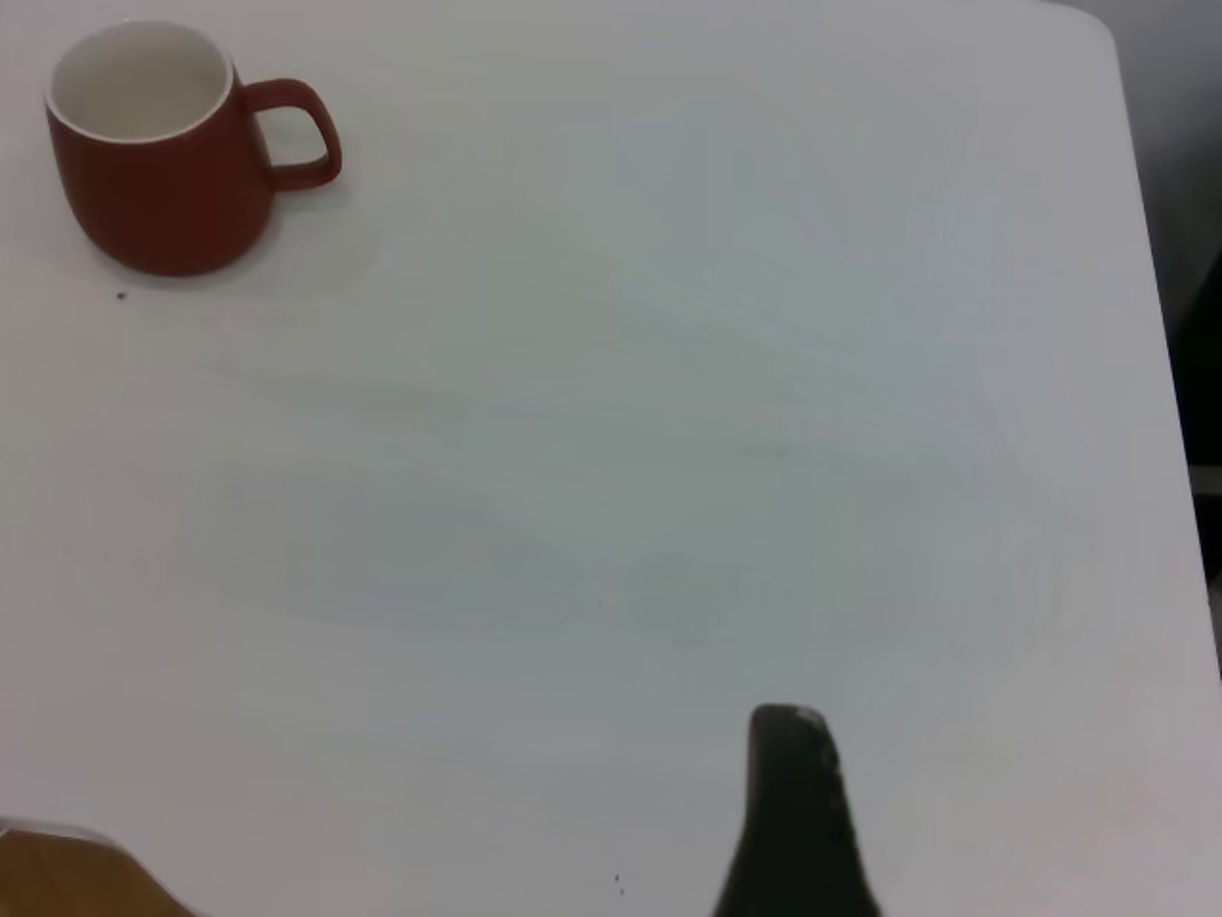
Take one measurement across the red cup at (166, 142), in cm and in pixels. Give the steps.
Physical size ≈ 10.1 cm
Opposite edges: (76, 218), (242, 80)
Size in the image = √((242 - 76)² + (218 - 80)²) = 216 px
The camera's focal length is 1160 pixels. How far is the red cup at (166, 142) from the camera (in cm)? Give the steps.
Depth = focal length · physical size / size in the image = 1160 · 10.1 / 216 = 54.2 cm
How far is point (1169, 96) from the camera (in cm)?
79.4
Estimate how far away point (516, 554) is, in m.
0.51
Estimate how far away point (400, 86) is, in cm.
64.5
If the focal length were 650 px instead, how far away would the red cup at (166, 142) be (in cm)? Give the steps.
Depth = focal length · physical size / size in the image = 650 · 10.1 / 216 = 30.4 cm
